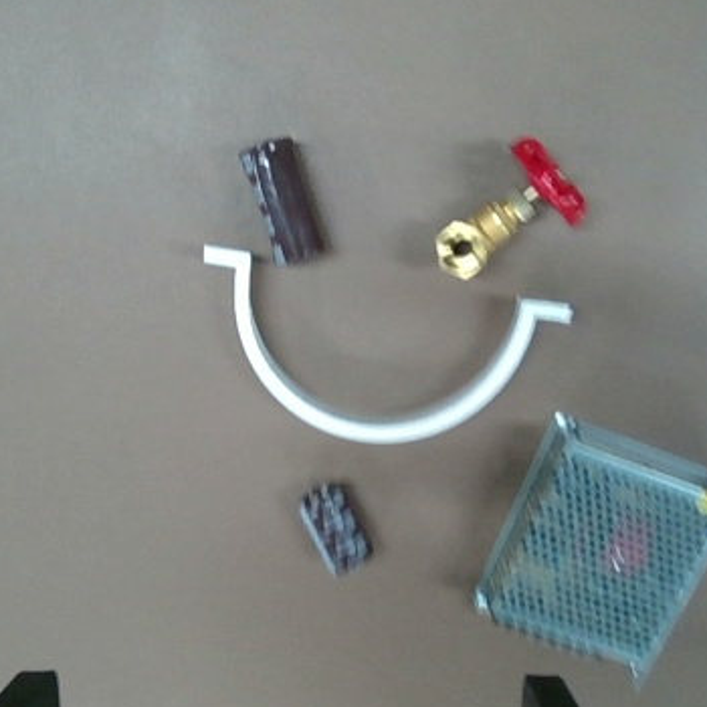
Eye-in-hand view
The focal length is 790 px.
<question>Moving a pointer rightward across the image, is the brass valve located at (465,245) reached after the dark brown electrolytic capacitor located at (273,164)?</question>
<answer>yes</answer>
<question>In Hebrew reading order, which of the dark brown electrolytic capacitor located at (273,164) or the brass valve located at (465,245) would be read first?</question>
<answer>the brass valve</answer>
